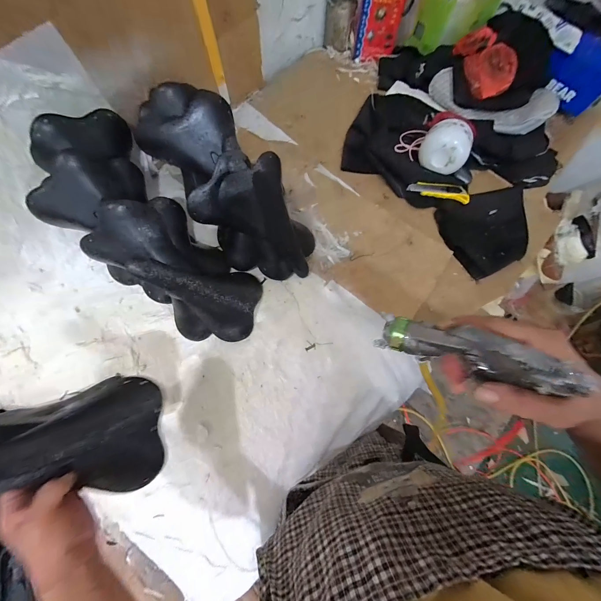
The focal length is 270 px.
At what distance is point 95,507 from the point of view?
504mm

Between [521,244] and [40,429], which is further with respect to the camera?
[521,244]

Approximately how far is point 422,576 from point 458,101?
3.149ft

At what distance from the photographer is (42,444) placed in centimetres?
31.1

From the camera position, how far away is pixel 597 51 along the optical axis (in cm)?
69.0

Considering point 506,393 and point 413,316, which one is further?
point 413,316

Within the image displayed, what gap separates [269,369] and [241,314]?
130 mm

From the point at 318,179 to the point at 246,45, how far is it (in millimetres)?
374

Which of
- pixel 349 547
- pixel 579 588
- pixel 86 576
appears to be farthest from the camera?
pixel 86 576

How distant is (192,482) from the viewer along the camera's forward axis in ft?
1.70

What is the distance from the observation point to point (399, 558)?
0.645 ft

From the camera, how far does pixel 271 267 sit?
1.986 ft

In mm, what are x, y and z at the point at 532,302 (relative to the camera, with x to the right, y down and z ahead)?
(1098, 11, 1290)

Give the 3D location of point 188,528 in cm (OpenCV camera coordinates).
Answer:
(-20.5, 41.8, 49.9)

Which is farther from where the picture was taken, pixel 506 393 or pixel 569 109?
pixel 569 109

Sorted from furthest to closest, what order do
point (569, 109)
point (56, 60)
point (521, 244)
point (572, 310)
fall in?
point (572, 310), point (569, 109), point (521, 244), point (56, 60)

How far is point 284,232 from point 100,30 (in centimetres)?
47.2

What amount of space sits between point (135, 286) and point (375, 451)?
601 mm

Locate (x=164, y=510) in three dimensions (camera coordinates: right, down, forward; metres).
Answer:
(-0.251, 0.387, 0.502)

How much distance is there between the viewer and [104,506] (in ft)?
1.67

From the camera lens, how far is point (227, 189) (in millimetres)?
487

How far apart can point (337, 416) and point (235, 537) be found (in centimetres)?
27.8

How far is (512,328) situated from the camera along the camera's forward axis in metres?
0.20
